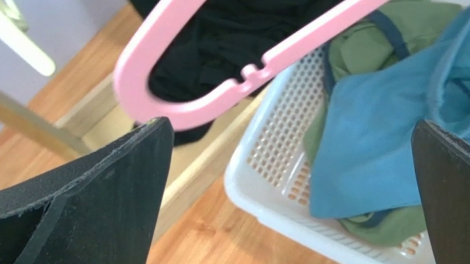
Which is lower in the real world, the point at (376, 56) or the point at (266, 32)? The point at (266, 32)
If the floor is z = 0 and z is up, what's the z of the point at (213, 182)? Approx. 0.000 m
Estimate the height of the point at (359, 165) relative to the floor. Approx. 0.071 m
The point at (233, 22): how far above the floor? Approx. 0.084 m
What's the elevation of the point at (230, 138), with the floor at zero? Approx. 0.047 m
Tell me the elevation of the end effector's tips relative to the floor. Approx. 0.414 m
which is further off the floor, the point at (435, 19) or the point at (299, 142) The point at (435, 19)
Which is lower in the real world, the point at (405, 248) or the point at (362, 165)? The point at (405, 248)
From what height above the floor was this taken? Approx. 0.548 m
